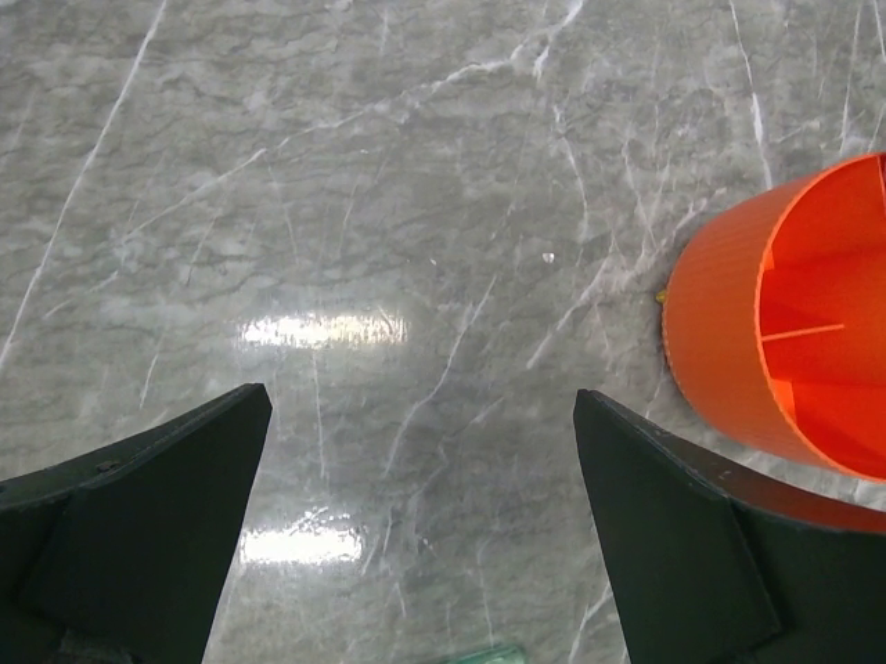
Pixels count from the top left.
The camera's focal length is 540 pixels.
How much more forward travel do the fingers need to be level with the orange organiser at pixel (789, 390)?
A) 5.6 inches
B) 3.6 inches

B) 3.6 inches

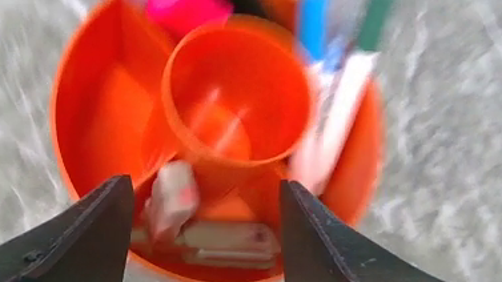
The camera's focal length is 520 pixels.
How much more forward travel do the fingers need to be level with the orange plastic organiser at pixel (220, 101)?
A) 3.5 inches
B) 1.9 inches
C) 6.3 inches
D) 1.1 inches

A) 3.5 inches

